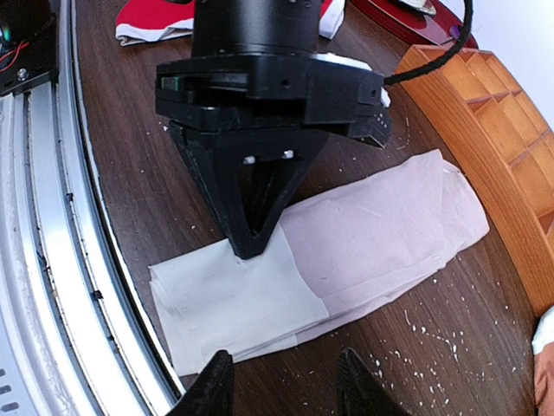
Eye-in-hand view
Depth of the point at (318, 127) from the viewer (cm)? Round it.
12 centimetres
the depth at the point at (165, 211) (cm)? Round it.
18 centimetres
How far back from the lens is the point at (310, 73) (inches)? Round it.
3 inches
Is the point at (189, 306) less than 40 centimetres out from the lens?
yes
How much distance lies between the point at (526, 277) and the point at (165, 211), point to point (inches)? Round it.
14 inches
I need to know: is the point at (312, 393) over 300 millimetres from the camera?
no
